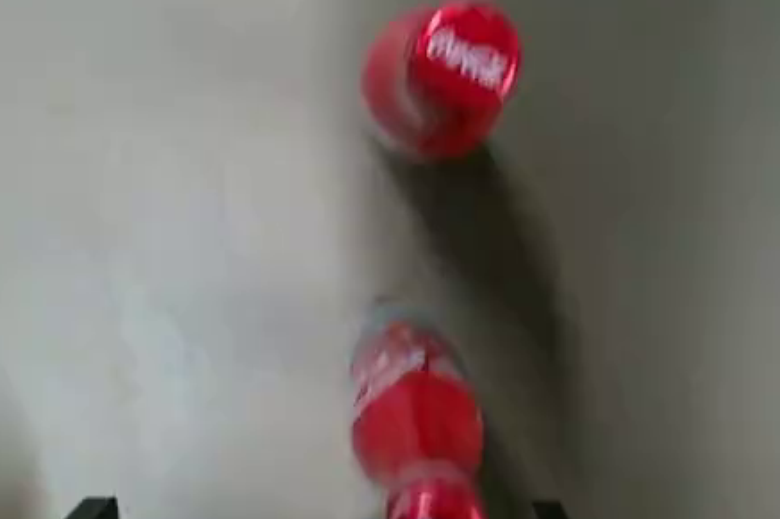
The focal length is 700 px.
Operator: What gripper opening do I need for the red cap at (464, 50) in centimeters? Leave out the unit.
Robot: 2.7
